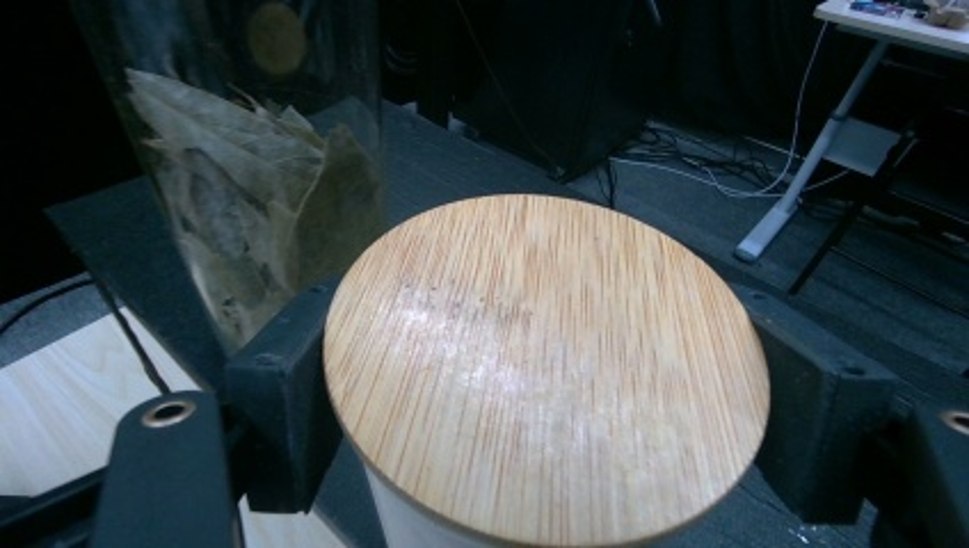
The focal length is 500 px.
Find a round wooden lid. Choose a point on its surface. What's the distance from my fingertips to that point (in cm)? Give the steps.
Where the fingertips would meet: pixel (522, 302), depth ≈ 11.2 cm
Round wooden lid: pixel (542, 355), depth ≈ 7.3 cm
Ahead = object depth − fingertip depth = 7.3 − 11.2 = -3.9 cm
Right of the fingertips ≈ 0.0 cm
Down from the fingertips ≈ 0.5 cm
Distance = √(ahead² + right² + down²) = √((-3.9)² + 0.0² + 0.5²) = 3.9 cm
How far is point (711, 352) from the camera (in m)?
0.075
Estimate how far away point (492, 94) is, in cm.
173.3
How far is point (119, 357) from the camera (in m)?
0.425
